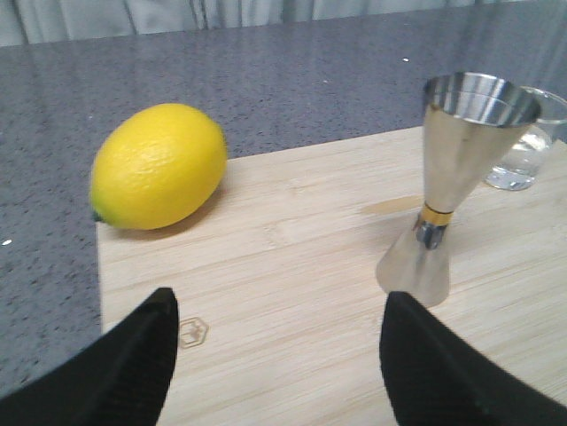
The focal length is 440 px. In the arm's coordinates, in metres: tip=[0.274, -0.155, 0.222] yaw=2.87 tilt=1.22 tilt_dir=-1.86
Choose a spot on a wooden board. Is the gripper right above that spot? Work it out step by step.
Wooden board: at (270, 266)
Spot straight below the gripper: below the picture
Error right in the picture ≈ 0.002 m
Error up in the picture ≈ 0.098 m
Picture right, in the arm's axes = (cos(yaw), sin(yaw)) = (cos(2.87), sin(2.87)) = (-0.963, 0.268)
Picture up, in the arm's axes = (-sin(yaw), cos(yaw)) = (-0.268, -0.963)
Move = error right · picture right + error up · picture up = 0.002 · (-0.963, 0.268) + 0.098 · (-0.268, -0.963) = (-0.028, -0.094) m
Goal = tip + move = (0.274, -0.155) + (-0.028, -0.094) = (0.246, -0.249) m
Distance to move = √((-0.028)² + (-0.094)²) = 0.098 m
Lined up (within 0.02 m)? 0.098 ≥ 0.02, so no
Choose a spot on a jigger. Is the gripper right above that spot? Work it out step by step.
Jigger: at (477, 113)
Spot straight below the gripper: below the picture
Error right in the picture ≈ 0.085 m
Error up in the picture ≈ 0.105 m
Picture right, in the arm's axes = (cos(yaw), sin(yaw)) = (cos(2.87), sin(2.87)) = (-0.963, 0.268)
Picture up, in the arm's axes = (-sin(yaw), cos(yaw)) = (-0.268, -0.963)
Move = error right · picture right + error up · picture up = 0.085 · (-0.963, 0.268) + 0.105 · (-0.268, -0.963) = (-0.110, -0.078) m
Goal = tip + move = (0.274, -0.155) + (-0.110, -0.078) = (0.164, -0.233) m
Distance to move = √((-0.110)² + (-0.078)²) = 0.135 m
Lined up (within 0.02 m)? 0.135 ≥ 0.02, so no
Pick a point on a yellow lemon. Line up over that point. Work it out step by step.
Yellow lemon: at (160, 164)
Spot straight below the gripper: below the picture
Error right in the picture ≈ -0.062 m
Error up in the picture ≈ 0.124 m
Picture right, in the arm's axes = (cos(yaw), sin(yaw)) = (cos(2.87), sin(2.87)) = (-0.963, 0.268)
Picture up, in the arm's axes = (-sin(yaw), cos(yaw)) = (-0.268, -0.963)
Move = error right · picture right + error up · picture up = -0.062 · (-0.963, 0.268) + 0.124 · (-0.268, -0.963) = (0.026, -0.136) m
Goal = tip + move = (0.274, -0.155) + (0.026, -0.136) = (0.300, -0.291) m
Distance to move = √(0.026² + (-0.136)²) = 0.138 m
Lined up already (within 0.02 m)? 0.138 ≥ 0.02, so no
